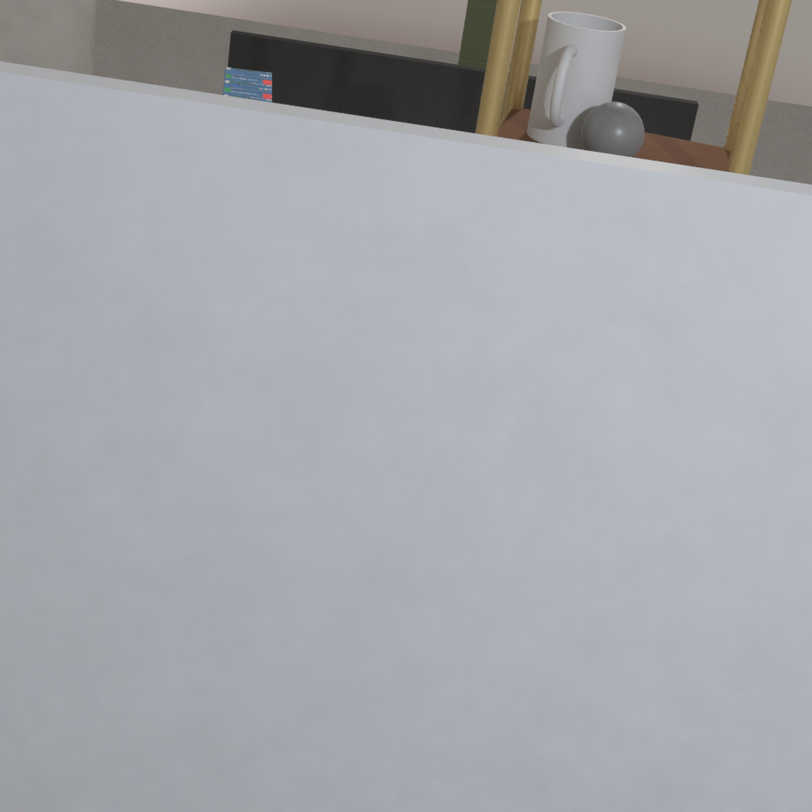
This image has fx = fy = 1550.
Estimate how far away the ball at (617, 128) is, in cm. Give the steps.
Real size ≈ 5.5 cm
Endpoints: (583, 123), (644, 132)
Size in the image = √((644 - 583)² + (132 - 123)²) = 62 px
Distance = focal length · real size / size in the image = 1550 · 5.5 / 62 = 137.5 cm
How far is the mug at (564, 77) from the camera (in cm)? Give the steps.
Real size ≈ 7.0 cm
Endpoints: (538, 73), (613, 87)
Size in the image = √((613 - 538)² + (87 - 73)²) = 76 px
Distance = focal length · real size / size in the image = 1550 · 7.0 / 76 = 142.8 cm
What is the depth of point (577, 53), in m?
1.409
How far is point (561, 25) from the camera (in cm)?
140.7
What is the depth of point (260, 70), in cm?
228.5
